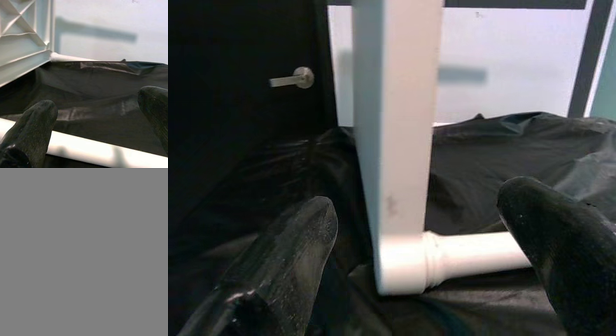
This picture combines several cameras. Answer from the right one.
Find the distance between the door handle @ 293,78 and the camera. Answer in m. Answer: 0.849 m.
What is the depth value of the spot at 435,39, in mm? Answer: 186 mm.
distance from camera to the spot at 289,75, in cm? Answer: 85.9 cm.
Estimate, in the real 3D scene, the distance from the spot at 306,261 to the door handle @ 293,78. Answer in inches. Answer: 34.6 in.
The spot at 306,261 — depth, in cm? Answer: 7.4 cm.
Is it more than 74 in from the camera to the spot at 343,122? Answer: No.
